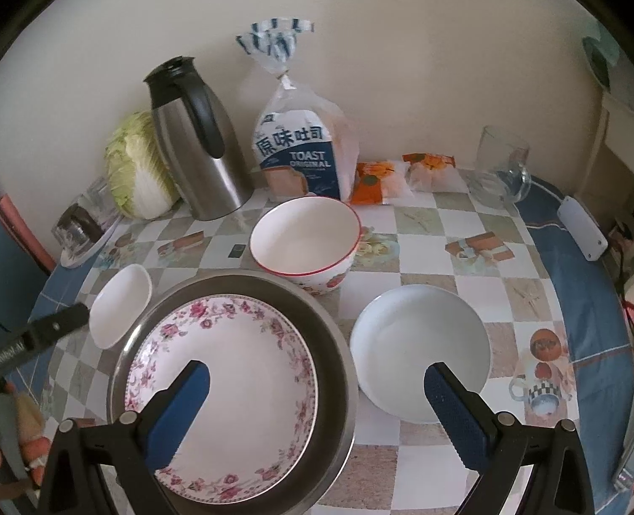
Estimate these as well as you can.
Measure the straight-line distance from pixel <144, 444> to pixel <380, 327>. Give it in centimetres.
19.2 cm
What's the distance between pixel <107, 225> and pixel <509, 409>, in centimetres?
78.2 cm
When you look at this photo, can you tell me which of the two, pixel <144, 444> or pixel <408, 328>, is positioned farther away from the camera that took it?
pixel <408, 328>
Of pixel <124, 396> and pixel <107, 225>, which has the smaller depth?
pixel <124, 396>
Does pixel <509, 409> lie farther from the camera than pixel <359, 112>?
no
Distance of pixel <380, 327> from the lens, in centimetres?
20.8 cm
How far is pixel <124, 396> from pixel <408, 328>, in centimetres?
27.2 cm
